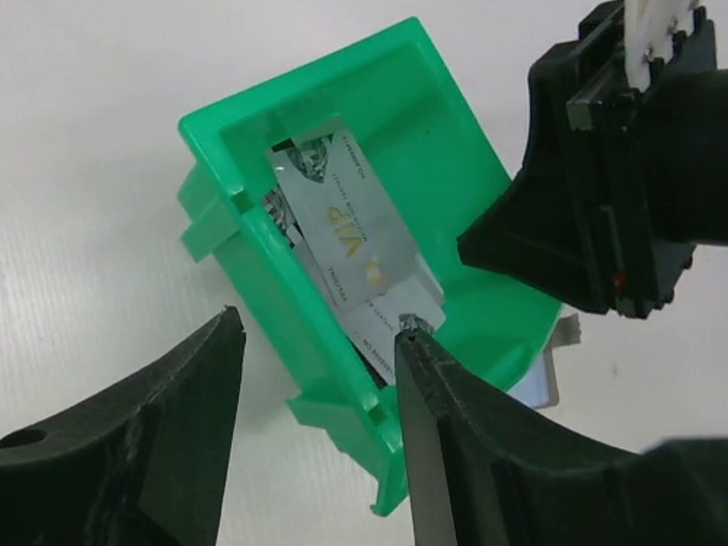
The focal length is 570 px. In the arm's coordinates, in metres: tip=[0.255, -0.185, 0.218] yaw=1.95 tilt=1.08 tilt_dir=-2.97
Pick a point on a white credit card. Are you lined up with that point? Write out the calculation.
White credit card: pixel (361, 245)
Going straight down, the gripper lands at: (206, 353)
Gap right in the image ≈ 0.067 m
Gap up in the image ≈ 0.054 m
Image right, in the arm's axes = (cos(yaw), sin(yaw)) = (cos(1.95), sin(1.95)) = (-0.370, 0.929)
Image up, in the arm's axes = (-sin(yaw), cos(yaw)) = (-0.929, -0.370)
Move = gap right × image right + gap up × image up = 0.067 × (-0.370, 0.929) + 0.054 × (-0.929, -0.370) = (-0.075, 0.042) m
Goal = tip + move = (0.255, -0.185) + (-0.075, 0.042) = (0.180, -0.143) m
Length of the move = √((-0.075)² + 0.042²) = 0.086 m
Lined up (within 0.02 m)? 0.086 ≥ 0.02, so no
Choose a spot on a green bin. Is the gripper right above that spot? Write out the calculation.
Green bin: pixel (388, 85)
Going straight down, the gripper lands at: (206, 353)
Gap right in the image ≈ 0.064 m
Gap up in the image ≈ 0.124 m
Image right, in the arm's axes = (cos(yaw), sin(yaw)) = (cos(1.95), sin(1.95)) = (-0.370, 0.929)
Image up, in the arm's axes = (-sin(yaw), cos(yaw)) = (-0.929, -0.370)
Move = gap right × image right + gap up × image up = 0.064 × (-0.370, 0.929) + 0.124 × (-0.929, -0.370) = (-0.139, 0.014) m
Goal = tip + move = (0.255, -0.185) + (-0.139, 0.014) = (0.116, -0.171) m
Length of the move = √((-0.139)² + 0.014²) = 0.140 m
Lined up (within 0.02 m)? 0.140 ≥ 0.02, so no
